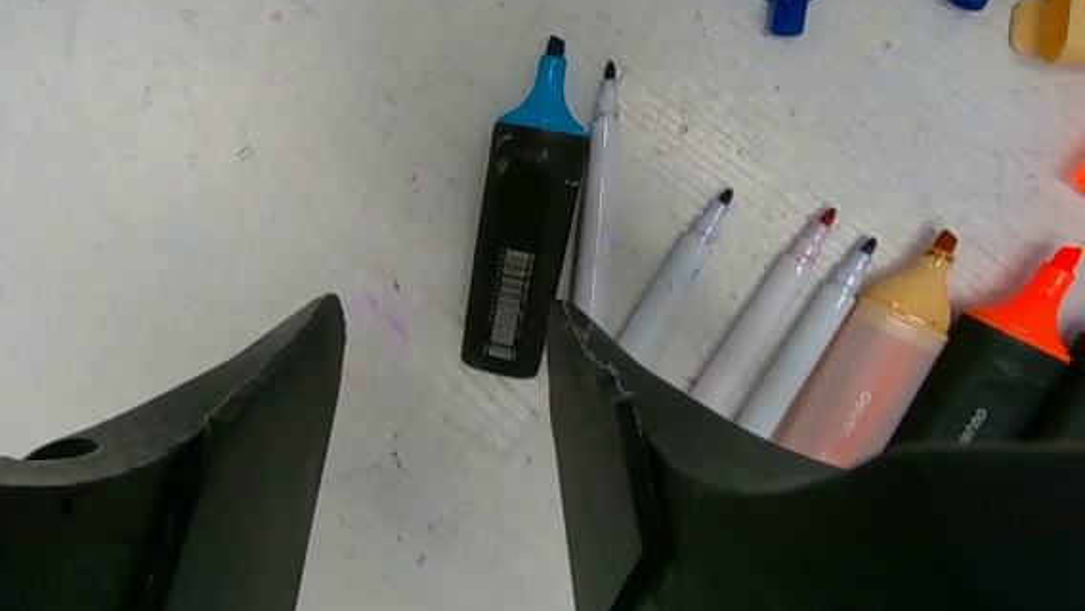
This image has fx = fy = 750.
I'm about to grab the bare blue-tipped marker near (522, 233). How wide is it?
Around 2.8 centimetres.
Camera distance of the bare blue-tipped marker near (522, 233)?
Around 21.5 centimetres.
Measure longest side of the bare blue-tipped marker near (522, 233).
Around 10.0 centimetres.
